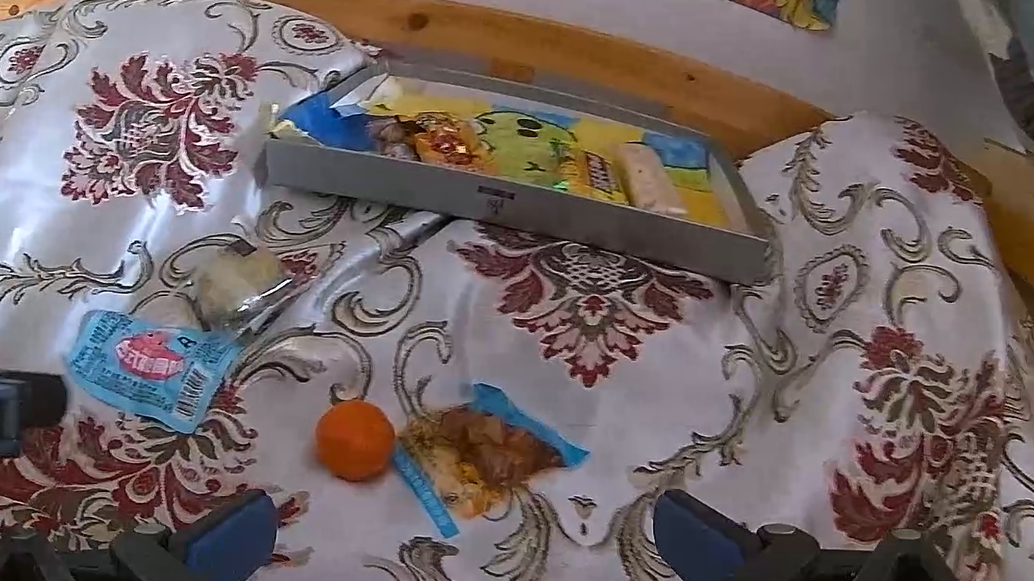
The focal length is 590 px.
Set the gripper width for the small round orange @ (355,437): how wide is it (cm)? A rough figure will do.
Approximately 4 centimeters
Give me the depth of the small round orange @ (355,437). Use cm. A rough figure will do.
Approximately 26 centimeters
